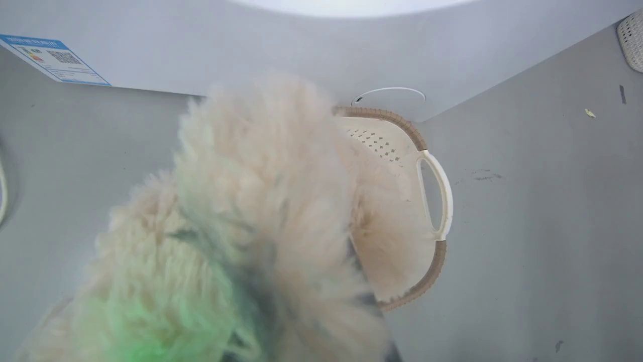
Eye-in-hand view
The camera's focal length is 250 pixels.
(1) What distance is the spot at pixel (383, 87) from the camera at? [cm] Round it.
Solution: 34 cm
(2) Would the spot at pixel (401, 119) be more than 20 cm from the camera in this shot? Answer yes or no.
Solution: yes
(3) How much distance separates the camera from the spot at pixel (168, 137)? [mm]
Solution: 393 mm
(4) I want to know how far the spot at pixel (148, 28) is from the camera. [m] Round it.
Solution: 0.24 m
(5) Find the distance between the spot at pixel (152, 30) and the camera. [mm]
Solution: 239 mm
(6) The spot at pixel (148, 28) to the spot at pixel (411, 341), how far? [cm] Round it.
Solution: 60 cm
